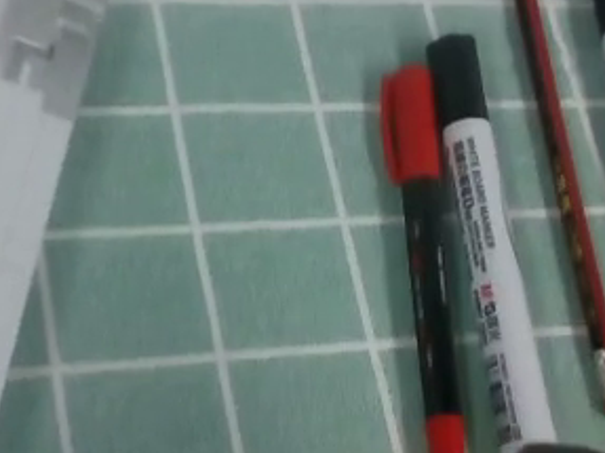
[INFO] the red cap at pixel (410, 127) observed depth: 40 centimeters
